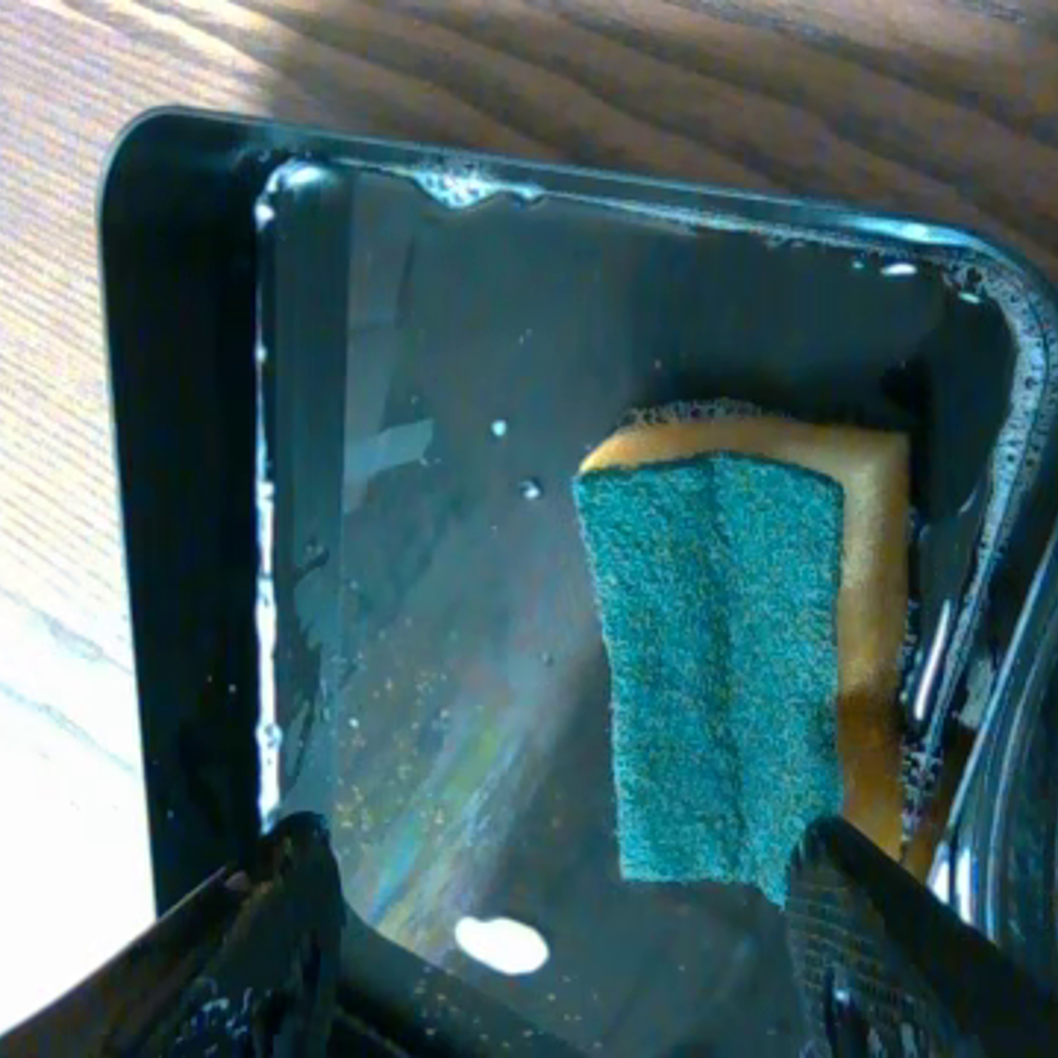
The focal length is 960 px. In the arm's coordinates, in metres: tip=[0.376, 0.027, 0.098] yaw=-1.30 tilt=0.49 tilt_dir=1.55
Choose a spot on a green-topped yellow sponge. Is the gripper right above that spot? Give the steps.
Green-topped yellow sponge: at (721, 677)
Going straight down, the gripper lands at: (765, 609)
Error right in the picture ~ -0.007 m
Error up in the picture ~ -0.015 m
Picture right, in the arm's axes = (cos(yaw), sin(yaw)) = (cos(-1.30), sin(-1.30)) = (0.267, -0.964)
Picture up, in the arm's axes = (-sin(yaw), cos(yaw)) = (0.964, 0.267)
Move = error right * picture right + error up * picture up = -0.007 * (0.267, -0.964) + (-0.015) * (0.964, 0.267) = (-0.016, 0.003) m
Target = tip + move = (0.376, 0.027) + (-0.016, 0.003) = (0.360, 0.030) m
Distance to move = sqrt((-0.016)**2 + 0.003**2) = 0.016 m
Lined up (within 0.02 m)? 0.016 < 0.02, so yes
